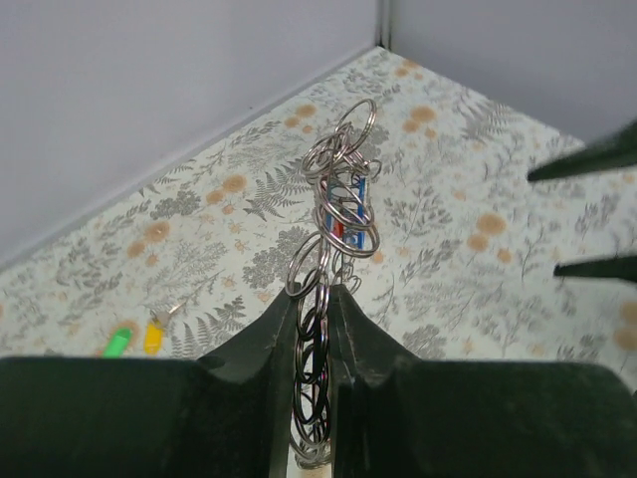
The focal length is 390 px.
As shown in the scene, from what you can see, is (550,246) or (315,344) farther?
(550,246)

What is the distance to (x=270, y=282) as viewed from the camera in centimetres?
54.0

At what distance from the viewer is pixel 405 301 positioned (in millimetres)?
504

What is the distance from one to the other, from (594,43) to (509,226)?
31.9 cm

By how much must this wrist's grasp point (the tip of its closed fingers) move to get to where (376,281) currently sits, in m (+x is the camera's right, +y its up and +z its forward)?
(0.079, -0.032, 0.376)

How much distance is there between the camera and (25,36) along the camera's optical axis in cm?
47.4

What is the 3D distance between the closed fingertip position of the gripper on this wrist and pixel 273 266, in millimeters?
410

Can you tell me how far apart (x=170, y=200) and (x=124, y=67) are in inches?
8.24

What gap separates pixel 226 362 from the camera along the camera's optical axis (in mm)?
74

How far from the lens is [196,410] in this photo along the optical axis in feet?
0.121

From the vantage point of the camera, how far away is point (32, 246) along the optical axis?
62.1 cm

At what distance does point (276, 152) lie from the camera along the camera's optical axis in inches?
27.14

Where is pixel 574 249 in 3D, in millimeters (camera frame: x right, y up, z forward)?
(347, -7, 524)

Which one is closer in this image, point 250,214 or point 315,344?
point 315,344

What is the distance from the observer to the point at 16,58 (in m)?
0.480

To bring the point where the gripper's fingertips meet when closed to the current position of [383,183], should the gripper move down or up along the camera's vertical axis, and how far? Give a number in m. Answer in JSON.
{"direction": "up", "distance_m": 0.116}

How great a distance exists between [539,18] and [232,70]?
522mm

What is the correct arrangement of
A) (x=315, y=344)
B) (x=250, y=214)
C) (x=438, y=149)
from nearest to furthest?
(x=315, y=344)
(x=250, y=214)
(x=438, y=149)

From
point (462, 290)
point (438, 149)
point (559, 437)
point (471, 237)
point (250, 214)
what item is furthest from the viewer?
point (438, 149)

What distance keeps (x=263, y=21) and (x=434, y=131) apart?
1.176ft

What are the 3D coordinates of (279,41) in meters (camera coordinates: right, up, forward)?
(-0.078, 0.379, 0.719)

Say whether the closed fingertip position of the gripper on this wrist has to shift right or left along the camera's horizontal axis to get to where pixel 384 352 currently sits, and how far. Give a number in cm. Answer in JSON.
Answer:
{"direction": "right", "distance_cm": 1.7}

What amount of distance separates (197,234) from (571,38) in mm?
664

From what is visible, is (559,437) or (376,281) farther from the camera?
(376,281)

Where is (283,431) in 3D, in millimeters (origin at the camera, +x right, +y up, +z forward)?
(-8, -41, 84)

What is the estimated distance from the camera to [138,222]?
62.7 centimetres

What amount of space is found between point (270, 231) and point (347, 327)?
50.1cm
